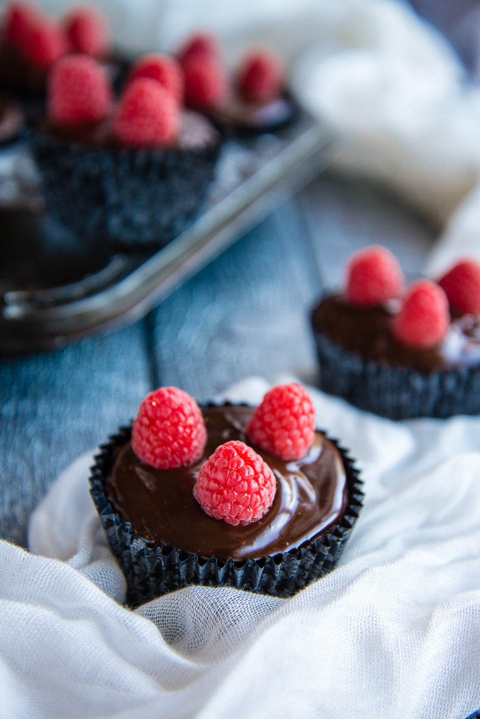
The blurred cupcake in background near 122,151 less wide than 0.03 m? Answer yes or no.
No
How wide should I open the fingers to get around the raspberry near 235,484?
Around 0.020 m
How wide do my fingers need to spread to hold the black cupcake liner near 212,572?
Around 0.060 m
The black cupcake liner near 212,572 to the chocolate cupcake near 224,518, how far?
Around 0.013 m
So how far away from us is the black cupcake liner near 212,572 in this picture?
Around 0.271 m
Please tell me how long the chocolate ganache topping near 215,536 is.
Around 0.061 m
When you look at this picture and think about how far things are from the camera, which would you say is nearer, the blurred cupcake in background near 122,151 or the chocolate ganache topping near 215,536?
The chocolate ganache topping
